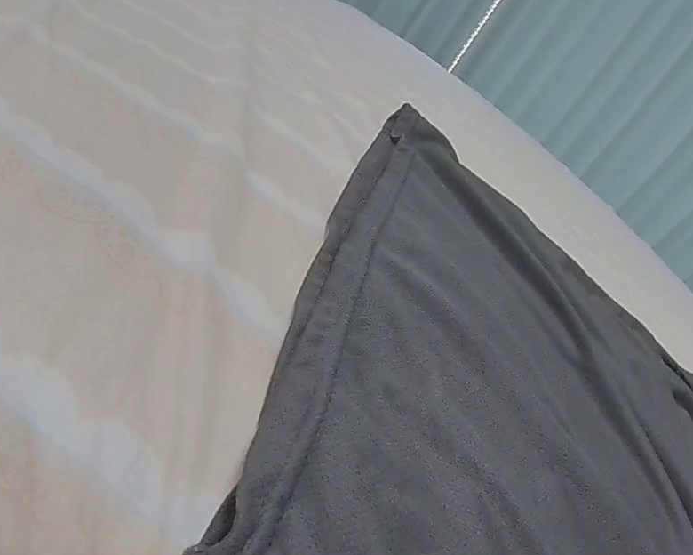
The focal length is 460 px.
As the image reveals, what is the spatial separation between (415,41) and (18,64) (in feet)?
5.407

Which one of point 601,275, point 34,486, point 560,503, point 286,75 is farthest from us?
point 601,275

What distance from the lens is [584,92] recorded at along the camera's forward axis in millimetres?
1496

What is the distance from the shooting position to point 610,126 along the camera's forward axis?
1.507 metres

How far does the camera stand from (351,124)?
0.367 metres

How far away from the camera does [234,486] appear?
0.377ft

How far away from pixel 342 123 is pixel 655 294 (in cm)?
65.3

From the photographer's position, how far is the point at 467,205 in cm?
35.2

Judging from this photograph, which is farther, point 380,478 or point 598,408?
point 598,408

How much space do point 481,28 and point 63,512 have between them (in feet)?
5.857

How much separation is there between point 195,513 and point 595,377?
267mm

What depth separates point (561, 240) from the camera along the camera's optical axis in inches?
19.97

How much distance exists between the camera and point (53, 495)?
93 mm

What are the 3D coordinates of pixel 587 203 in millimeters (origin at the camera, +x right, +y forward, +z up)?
(519, 960, 170)

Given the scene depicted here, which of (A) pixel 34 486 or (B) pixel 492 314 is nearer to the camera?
(A) pixel 34 486

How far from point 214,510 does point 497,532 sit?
0.352 ft

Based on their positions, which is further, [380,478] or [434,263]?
[434,263]

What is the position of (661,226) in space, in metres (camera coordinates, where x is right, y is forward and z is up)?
(1.168, 1.580, 0.221)

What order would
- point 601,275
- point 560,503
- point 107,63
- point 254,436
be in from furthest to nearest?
point 601,275
point 107,63
point 560,503
point 254,436

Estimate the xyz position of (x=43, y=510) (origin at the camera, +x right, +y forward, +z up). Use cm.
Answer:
(-7.6, 9.1, -5.7)

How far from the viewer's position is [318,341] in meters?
0.168

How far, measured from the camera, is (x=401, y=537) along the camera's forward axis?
13.1cm

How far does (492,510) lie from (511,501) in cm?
1.3
